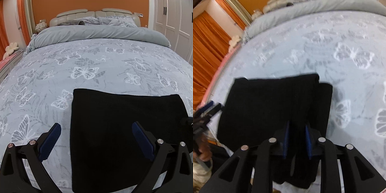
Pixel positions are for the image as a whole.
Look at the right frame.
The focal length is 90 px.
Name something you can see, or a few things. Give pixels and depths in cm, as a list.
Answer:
- pants [273,104]: 16.4 cm

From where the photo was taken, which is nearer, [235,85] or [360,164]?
[360,164]

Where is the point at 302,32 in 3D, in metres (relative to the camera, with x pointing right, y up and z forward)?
(0.055, 0.301, 0.357)

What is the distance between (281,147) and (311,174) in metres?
0.075

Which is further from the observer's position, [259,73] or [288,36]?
[288,36]

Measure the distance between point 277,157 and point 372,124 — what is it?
0.148m

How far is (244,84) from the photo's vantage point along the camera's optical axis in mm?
243

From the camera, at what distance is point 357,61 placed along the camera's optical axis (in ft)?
0.532

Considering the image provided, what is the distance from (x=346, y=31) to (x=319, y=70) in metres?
0.234

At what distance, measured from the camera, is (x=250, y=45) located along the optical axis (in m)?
0.759

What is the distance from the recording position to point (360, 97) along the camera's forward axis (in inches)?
5.07

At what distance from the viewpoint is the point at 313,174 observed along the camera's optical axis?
90 mm

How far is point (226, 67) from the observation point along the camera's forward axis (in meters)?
1.432

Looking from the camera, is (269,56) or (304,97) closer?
(304,97)

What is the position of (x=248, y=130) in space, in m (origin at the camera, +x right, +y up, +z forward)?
(-0.086, -0.069, 0.170)

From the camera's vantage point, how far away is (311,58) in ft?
0.768

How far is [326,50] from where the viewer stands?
225 millimetres

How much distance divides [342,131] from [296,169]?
0.297 ft
